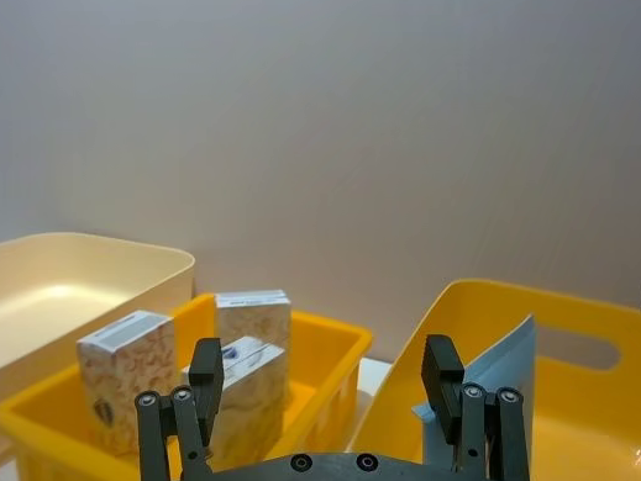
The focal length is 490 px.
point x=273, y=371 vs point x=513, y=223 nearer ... point x=273, y=371
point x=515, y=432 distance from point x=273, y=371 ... 7.6 in
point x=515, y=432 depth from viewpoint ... 5.4 in
